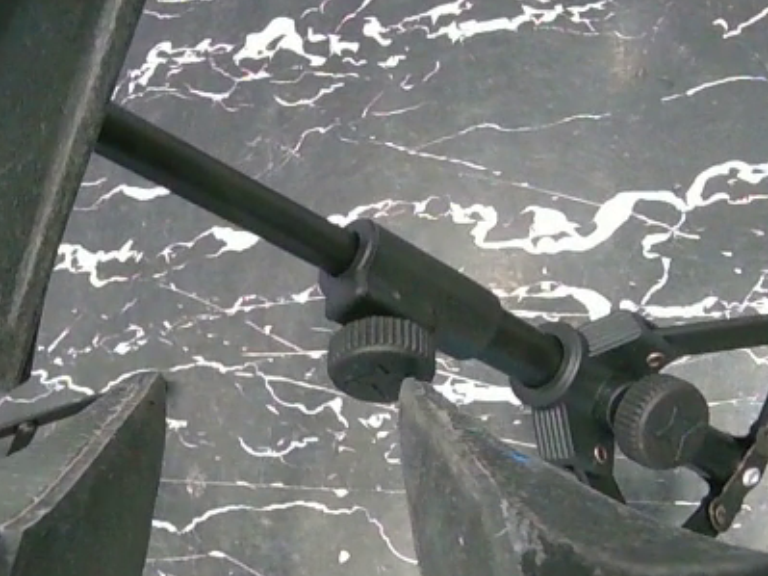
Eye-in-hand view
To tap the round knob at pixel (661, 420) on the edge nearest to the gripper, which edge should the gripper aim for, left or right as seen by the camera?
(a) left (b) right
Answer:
a
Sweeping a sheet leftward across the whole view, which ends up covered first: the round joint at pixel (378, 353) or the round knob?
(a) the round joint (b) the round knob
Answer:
b
